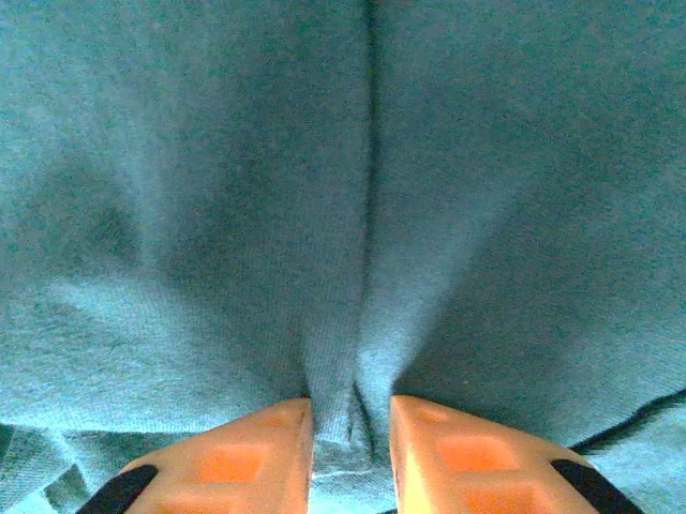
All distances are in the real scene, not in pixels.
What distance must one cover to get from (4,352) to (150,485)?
0.050 meters

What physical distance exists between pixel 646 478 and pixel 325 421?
0.215 feet

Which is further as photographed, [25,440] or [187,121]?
[25,440]

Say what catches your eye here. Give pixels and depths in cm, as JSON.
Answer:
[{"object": "dark green cloth t-shirt", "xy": [214, 161], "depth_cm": 6.3}]

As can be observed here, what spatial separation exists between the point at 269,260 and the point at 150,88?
3.1cm

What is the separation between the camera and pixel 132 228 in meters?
0.073

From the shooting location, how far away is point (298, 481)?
71mm

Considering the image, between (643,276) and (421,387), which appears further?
(421,387)

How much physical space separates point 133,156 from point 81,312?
35mm

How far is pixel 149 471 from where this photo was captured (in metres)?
0.062

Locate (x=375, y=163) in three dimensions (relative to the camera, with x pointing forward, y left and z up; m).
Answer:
(0.060, -0.004, 0.013)

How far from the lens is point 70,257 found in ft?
0.247

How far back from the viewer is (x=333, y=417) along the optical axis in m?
0.086

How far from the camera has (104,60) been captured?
60 millimetres

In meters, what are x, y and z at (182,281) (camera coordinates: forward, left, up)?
(0.074, 0.029, -0.004)

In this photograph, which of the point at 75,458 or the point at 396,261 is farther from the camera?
the point at 75,458

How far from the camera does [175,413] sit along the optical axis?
0.283 feet

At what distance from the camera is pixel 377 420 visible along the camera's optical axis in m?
0.089
